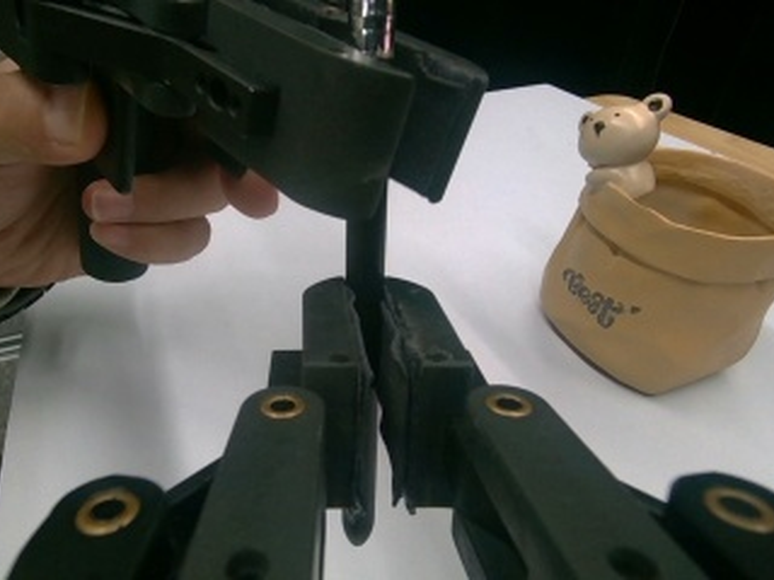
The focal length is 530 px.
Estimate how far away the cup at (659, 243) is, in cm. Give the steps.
True size ≈ 10.0 cm
Endpoints: (586, 356), (717, 156)
Size in pixels = √((717 - 586)² + (356 - 156)²) = 239 px
Depth = focal length × true size / size in pixels = 530 × 10.0 / 239 = 22.2 cm
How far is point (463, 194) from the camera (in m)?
0.365
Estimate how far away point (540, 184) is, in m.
0.376
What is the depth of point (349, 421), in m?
0.073
